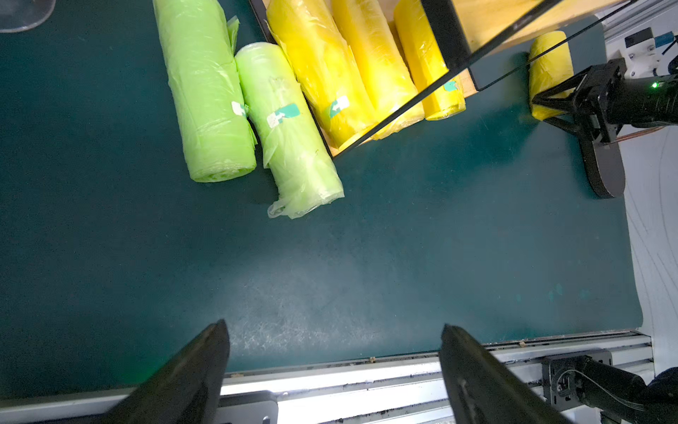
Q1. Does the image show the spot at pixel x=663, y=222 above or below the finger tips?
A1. above

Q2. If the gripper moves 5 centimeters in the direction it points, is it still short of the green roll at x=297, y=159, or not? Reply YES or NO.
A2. YES

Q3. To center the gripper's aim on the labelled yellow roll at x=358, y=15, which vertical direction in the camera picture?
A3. up

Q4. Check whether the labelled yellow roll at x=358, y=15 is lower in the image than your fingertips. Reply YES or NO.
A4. NO

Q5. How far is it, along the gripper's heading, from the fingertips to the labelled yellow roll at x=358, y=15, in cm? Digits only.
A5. 21.5

